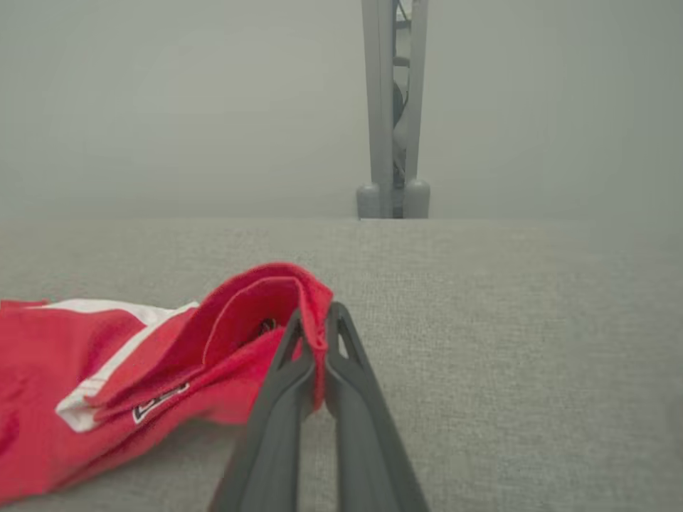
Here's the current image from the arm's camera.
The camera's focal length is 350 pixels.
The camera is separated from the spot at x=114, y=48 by 46.6 centimetres.
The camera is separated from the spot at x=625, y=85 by 43.8 centimetres.
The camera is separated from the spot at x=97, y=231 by 33.5 centimetres.
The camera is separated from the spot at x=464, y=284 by 23.3 centimetres.
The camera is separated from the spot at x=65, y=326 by 18.0 centimetres.
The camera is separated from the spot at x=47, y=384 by 15.9 centimetres.
